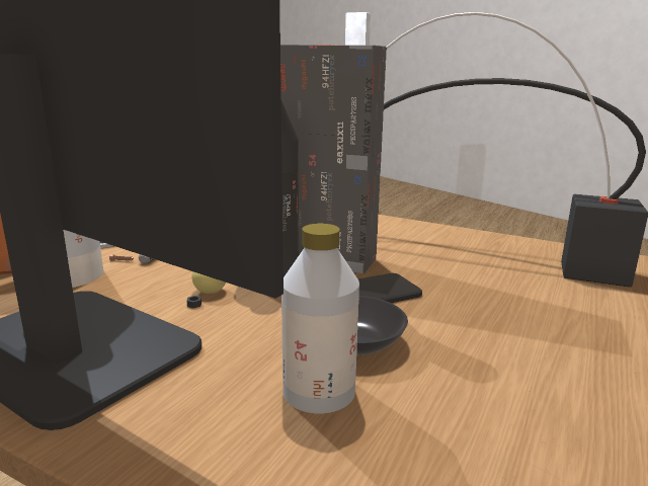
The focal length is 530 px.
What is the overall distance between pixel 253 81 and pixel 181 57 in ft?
0.199

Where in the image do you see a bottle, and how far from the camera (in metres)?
(320, 325), 0.412 metres

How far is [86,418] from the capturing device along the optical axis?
429 millimetres

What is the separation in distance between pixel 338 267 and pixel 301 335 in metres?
0.062

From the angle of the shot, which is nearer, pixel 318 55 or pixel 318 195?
pixel 318 55

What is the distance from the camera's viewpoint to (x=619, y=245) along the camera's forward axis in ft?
2.244

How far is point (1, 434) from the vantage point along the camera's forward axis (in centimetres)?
41.0

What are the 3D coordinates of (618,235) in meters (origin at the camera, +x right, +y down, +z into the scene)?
(0.380, -0.010, 0.681)

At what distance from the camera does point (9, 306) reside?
619mm

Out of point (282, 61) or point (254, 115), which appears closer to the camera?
point (254, 115)

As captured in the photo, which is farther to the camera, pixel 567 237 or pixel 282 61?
pixel 567 237

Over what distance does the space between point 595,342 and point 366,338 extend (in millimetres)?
244

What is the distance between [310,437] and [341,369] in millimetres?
59

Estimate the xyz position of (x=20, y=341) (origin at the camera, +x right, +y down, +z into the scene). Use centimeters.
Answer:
(-30.2, 9.8, 52.3)

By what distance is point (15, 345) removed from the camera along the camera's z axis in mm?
516

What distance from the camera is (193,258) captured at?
37.6 cm

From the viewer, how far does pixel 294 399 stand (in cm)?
44.4

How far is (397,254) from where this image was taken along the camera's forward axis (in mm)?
802
